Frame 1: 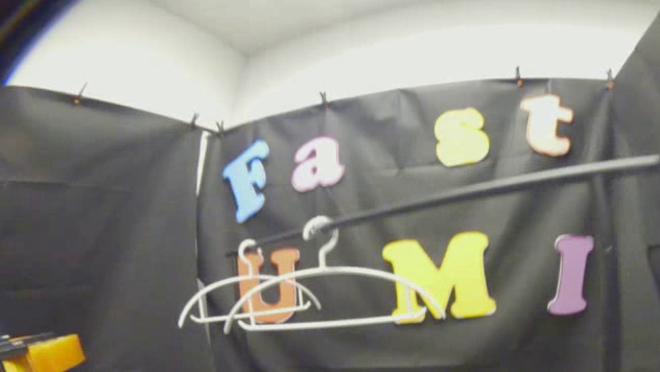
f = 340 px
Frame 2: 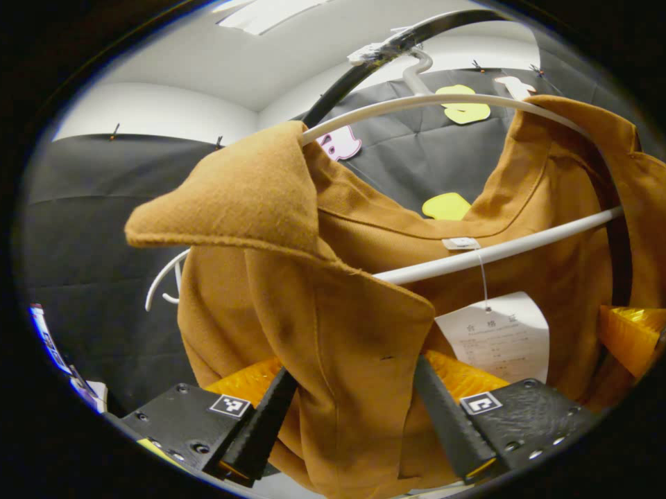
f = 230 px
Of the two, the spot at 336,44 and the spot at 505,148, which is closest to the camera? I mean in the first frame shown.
the spot at 505,148
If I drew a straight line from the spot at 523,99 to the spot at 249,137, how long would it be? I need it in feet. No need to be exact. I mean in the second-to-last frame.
roughly 4 ft
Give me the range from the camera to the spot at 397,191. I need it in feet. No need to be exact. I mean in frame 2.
roughly 2 ft
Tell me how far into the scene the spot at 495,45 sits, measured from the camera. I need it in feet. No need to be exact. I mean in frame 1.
roughly 5 ft
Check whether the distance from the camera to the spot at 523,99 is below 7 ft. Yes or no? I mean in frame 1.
yes
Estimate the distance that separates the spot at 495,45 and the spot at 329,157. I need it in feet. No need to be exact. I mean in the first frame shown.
roughly 4 ft
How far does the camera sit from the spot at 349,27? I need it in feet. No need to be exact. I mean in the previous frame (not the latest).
roughly 7 ft
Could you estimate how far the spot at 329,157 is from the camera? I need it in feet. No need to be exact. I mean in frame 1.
roughly 4 ft
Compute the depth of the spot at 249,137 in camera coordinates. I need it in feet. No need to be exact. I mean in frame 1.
roughly 5 ft
